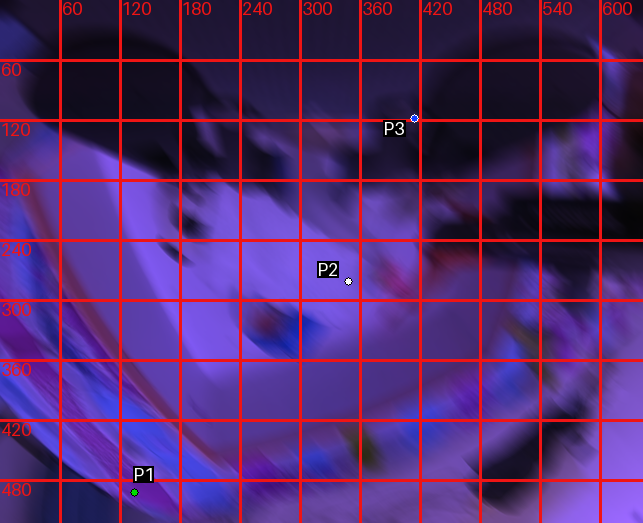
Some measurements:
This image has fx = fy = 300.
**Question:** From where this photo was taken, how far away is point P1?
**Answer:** I'd estimate 36.7 cm.

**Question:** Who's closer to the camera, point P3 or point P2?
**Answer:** Looks like point P3.

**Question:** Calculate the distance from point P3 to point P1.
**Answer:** They're about 66.0 cm apart.

